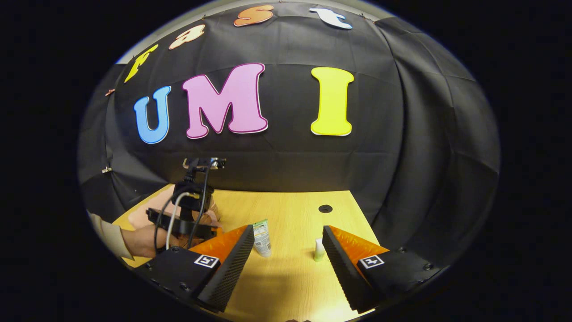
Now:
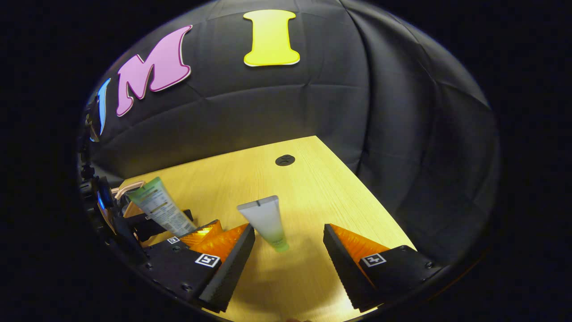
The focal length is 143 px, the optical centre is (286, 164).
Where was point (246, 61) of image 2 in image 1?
[312, 129]
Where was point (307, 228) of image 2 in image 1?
hidden
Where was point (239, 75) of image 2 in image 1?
[305, 139]
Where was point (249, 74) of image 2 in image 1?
[312, 139]
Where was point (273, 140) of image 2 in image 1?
[317, 189]
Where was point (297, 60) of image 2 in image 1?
[349, 131]
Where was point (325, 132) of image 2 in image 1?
[357, 188]
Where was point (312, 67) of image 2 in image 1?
[359, 136]
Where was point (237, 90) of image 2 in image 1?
[301, 150]
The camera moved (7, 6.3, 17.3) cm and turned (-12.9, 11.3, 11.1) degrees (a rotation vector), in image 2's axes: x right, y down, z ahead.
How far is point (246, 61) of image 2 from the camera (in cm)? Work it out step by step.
Match in image 1: (312, 129)
Lens distortion: too large to triangulate
Depth by eye: about 29.4 cm
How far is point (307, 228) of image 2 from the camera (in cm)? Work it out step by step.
Match in image 1: hidden, so can't triangulate
Depth by eye: about 20.4 cm
